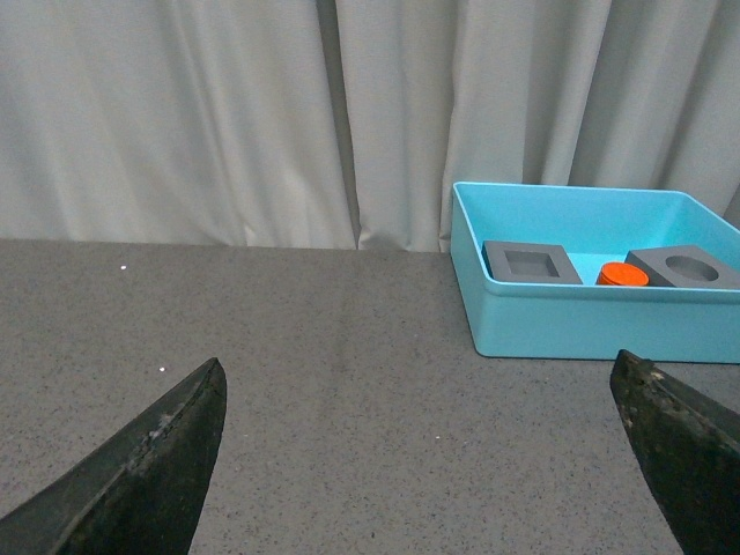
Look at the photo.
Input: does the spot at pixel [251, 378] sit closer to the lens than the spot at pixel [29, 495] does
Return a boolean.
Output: false
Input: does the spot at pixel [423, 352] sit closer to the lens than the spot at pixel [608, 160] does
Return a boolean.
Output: true
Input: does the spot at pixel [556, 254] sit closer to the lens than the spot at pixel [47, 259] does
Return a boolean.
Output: true
